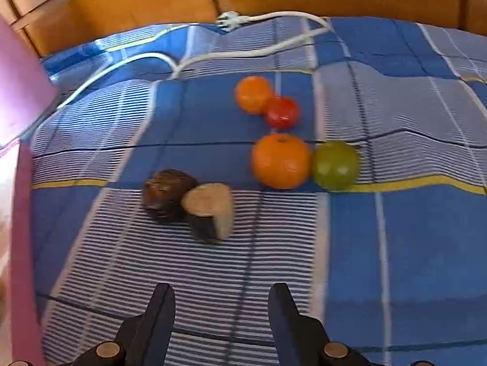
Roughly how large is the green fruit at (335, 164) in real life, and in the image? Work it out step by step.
True size ≈ 3.2 cm
Opposite edges: (335, 141), (335, 192)
Apparent size = 192 − 141 = 51 px
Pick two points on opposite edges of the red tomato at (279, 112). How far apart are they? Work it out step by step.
True size ≈ 2.8 cm
Opposite edges: (266, 106), (298, 121)
Apparent size = √((298 − 266)² + (121 − 106)²) = 35 px
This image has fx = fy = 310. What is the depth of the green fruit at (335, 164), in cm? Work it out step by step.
Depth = focal length × true size ÷ apparent size = 310 × 3.2 ÷ 51 = 19.5 cm
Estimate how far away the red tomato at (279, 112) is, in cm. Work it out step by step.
Depth = focal length × true size ÷ apparent size = 310 × 2.8 ÷ 35 = 24.8 cm
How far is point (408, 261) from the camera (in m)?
0.150
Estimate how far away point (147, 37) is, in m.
0.431
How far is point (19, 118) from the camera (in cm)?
35.0
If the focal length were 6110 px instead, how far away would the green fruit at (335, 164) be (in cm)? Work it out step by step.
Depth = focal length × true size ÷ apparent size = 6110 × 3.2 ÷ 51 = 383.4 cm
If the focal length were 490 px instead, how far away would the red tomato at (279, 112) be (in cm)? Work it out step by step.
Depth = focal length × true size ÷ apparent size = 490 × 2.8 ÷ 35 = 39.2 cm
